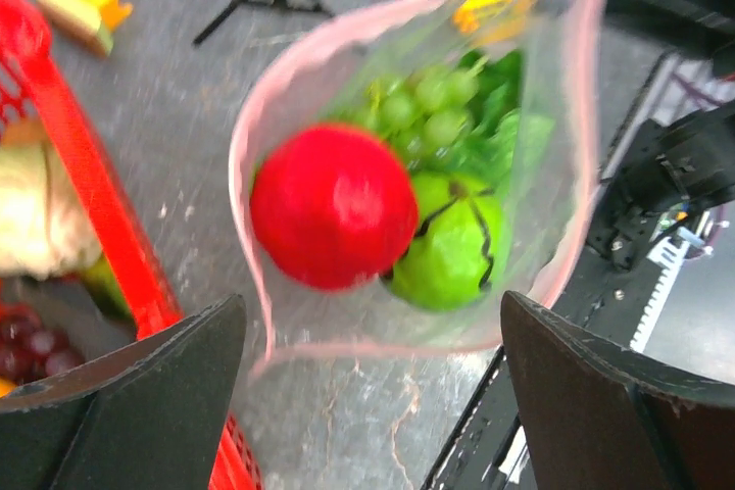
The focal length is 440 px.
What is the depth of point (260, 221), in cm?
18.7
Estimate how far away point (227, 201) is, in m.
0.439
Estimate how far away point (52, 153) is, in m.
0.298
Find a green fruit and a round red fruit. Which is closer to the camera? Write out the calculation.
Green fruit: pixel (448, 245), depth ≈ 21.6 cm
Round red fruit: pixel (334, 203), depth ≈ 17.3 cm
Depths: 17.3 < 21.6
Answer: round red fruit
